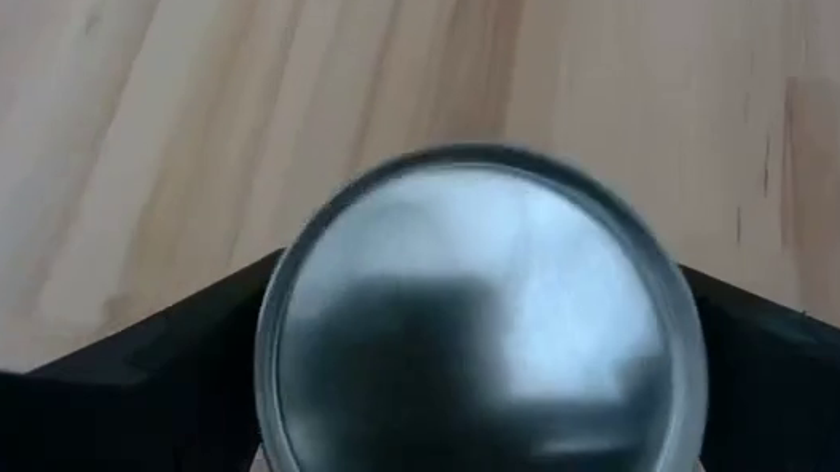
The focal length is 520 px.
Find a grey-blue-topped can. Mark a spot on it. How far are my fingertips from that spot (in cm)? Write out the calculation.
Where the fingertips would meet: at (478, 280), depth ~ 11.0 cm
Grey-blue-topped can: at (482, 342), depth ~ 7.8 cm
Forward = object depth - fingertip depth = 7.8 - 11.0 = -3.2 cm
Right of the fingertips ~ -0.2 cm
Down from the fingertips ~ 0.4 cm
Total distance = sqrt(forward**2 + right**2 + down**2) = sqrt((-3.2)**2 + (-0.2)**2 + 0.4**2) = 3.2 cm
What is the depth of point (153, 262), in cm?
17.5
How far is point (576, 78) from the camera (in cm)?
20.5
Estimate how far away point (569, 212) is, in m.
0.082
